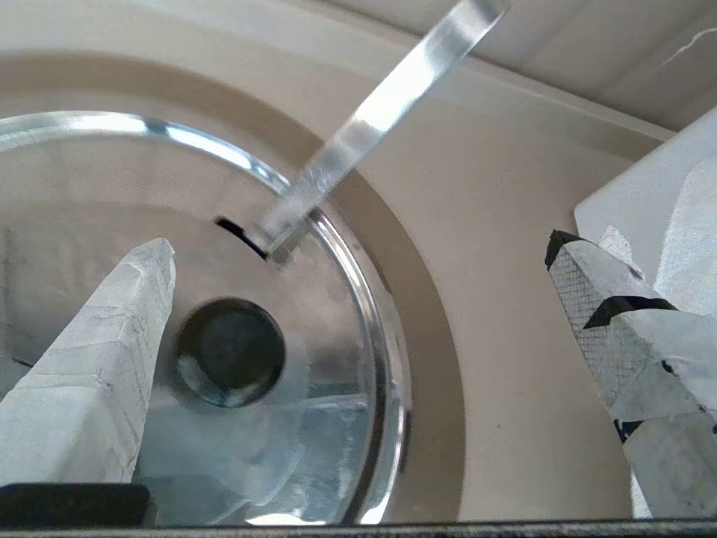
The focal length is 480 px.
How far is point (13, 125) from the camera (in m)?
0.203
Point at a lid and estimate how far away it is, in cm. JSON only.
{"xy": [32, 195], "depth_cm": 20.1}
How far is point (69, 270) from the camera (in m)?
0.197
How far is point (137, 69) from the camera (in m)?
0.243
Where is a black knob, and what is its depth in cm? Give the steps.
Pixel: (230, 351)
Edges: (185, 323), (276, 383)
Size in pixels = sqrt((276 - 185)^2 + (383 - 323)^2) = 109 px
Actual size: about 4.6 cm
Depth = focal length * actual size / size in pixels = 480 * 4.6 / 109 = 20.3 cm
